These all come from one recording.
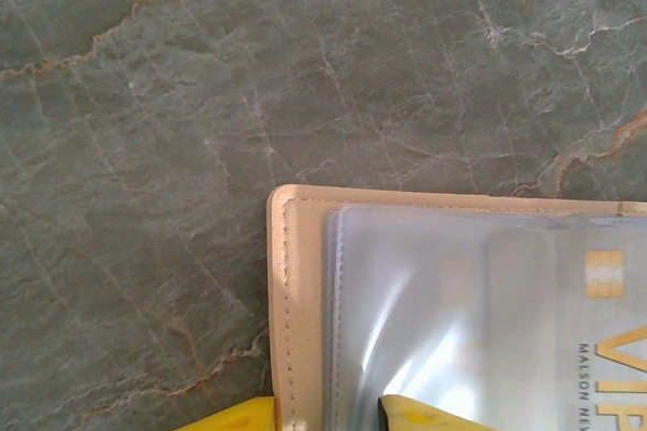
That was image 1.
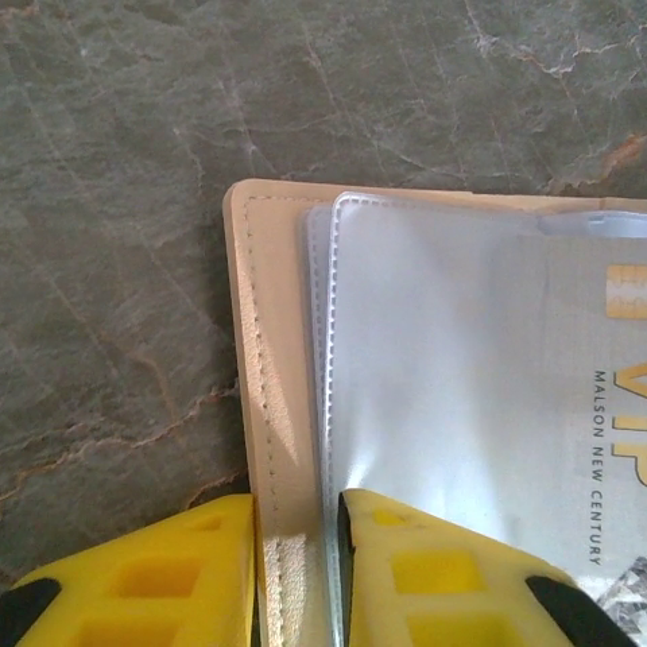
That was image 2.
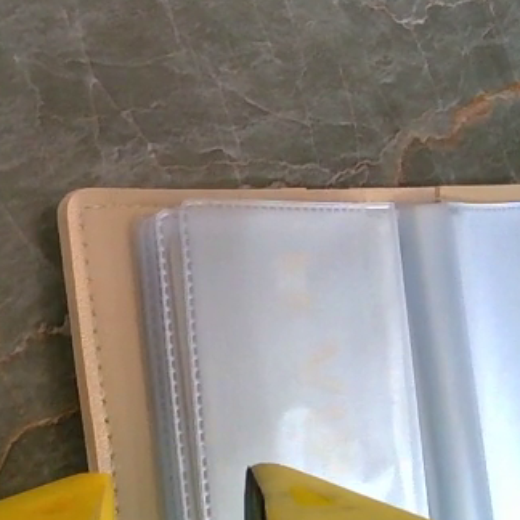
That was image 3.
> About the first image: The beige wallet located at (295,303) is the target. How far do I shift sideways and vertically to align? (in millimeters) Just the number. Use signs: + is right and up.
-9, 23
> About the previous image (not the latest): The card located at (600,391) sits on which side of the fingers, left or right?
right
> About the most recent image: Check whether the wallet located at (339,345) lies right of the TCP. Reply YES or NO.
YES
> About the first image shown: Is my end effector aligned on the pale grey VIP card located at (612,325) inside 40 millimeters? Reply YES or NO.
NO
